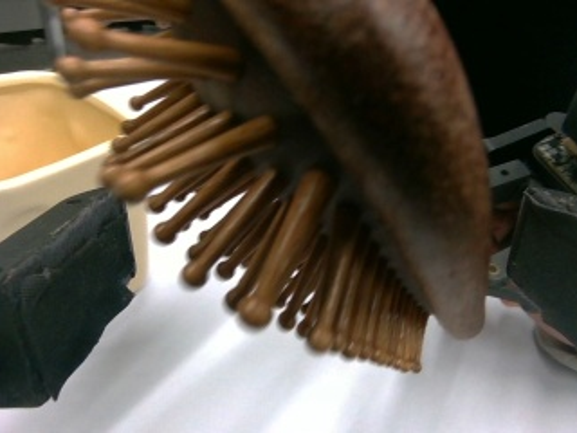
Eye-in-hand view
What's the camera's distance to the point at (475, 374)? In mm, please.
Looks like 243 millimetres.
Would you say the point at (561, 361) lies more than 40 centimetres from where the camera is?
No
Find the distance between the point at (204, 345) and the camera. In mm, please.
About 221 millimetres.
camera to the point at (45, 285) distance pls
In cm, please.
It's 6.2 centimetres away.
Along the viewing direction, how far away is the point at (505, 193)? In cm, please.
The point at (505, 193) sits about 17.6 centimetres away.
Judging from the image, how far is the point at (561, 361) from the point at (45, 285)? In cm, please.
30.8 centimetres or so.
